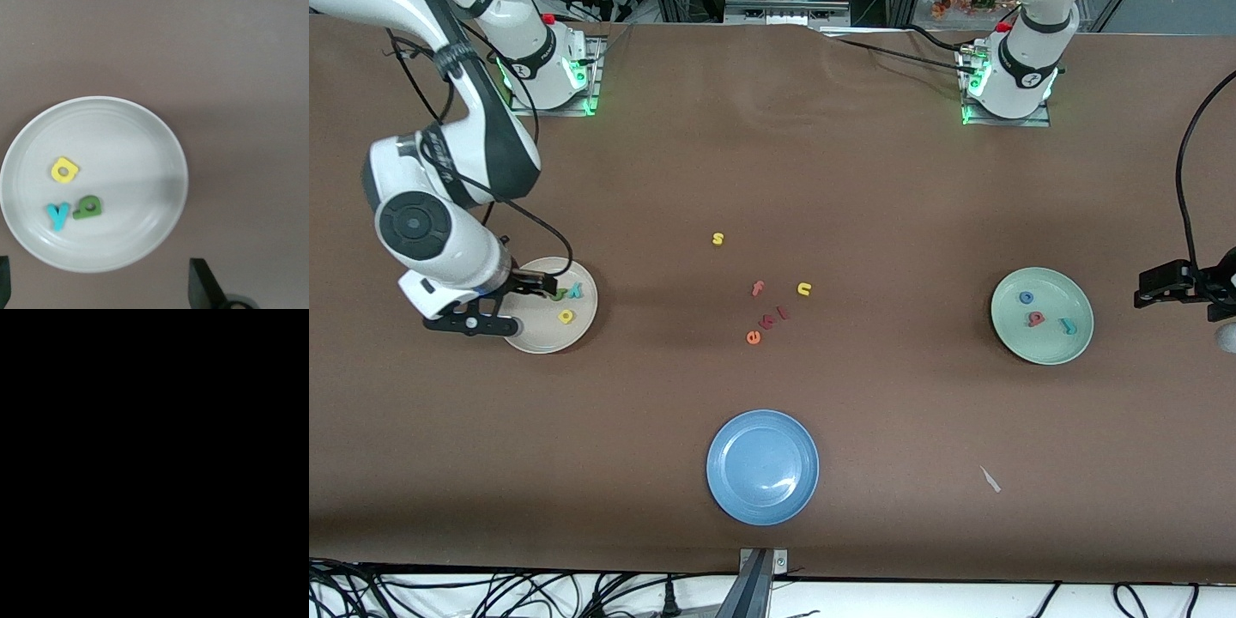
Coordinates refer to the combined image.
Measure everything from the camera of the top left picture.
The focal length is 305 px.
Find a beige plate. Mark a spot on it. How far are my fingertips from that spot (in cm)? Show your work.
Where the fingertips would meet: pixel (102, 264), depth ≈ 16.4 cm
Beige plate: pixel (136, 133), depth ≈ 32.5 cm
Ahead = object depth − fingertip depth = 32.5 − 16.4 = 16.1 cm
Right of the fingertips ≈ 2.6 cm
Down from the fingertips ≈ -8.2 cm
Distance = √(ahead² + right² + down²) = √(16.1² + 2.6² + (-8.2)²) = 18.3 cm
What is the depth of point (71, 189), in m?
0.336
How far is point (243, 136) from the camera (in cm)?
35.9
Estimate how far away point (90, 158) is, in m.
0.330
